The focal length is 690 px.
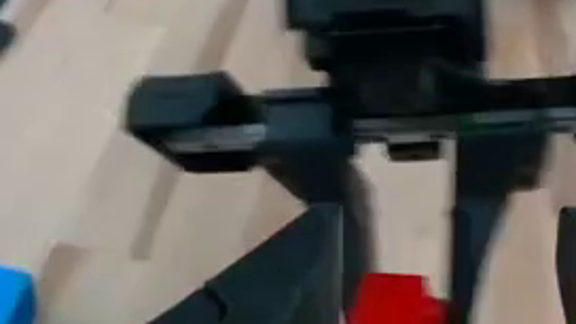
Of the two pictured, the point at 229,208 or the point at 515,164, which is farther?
the point at 229,208

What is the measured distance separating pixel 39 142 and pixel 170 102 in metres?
0.190

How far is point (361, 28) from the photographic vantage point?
0.204 meters

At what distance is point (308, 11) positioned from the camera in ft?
0.596

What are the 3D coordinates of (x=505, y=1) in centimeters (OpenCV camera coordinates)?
(18.3, -13.6, 55.6)

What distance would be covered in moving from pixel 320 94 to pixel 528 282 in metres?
0.218

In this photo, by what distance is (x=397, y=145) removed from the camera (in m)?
0.246

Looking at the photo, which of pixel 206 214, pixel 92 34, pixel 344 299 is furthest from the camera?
pixel 92 34

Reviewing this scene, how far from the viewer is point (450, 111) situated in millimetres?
217

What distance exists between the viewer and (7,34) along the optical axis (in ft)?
1.423

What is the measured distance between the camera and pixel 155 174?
39.0 cm

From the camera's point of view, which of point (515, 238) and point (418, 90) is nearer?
point (418, 90)

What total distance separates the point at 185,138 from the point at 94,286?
13.0 cm

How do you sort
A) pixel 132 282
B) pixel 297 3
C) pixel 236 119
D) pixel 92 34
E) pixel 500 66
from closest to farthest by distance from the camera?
pixel 297 3
pixel 236 119
pixel 132 282
pixel 92 34
pixel 500 66

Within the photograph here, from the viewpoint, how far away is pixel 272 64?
46.2cm

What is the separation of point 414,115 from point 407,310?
63 mm

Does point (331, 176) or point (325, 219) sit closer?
point (325, 219)

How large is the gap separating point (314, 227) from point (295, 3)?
10.1 centimetres

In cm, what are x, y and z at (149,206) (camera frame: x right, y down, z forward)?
(-7.1, 2.3, 37.6)

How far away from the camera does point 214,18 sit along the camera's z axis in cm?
48.3

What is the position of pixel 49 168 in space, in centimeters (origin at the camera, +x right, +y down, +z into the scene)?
(-12.2, 0.3, 38.2)

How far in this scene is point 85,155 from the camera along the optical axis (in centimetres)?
39.2

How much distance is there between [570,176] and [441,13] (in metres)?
0.302
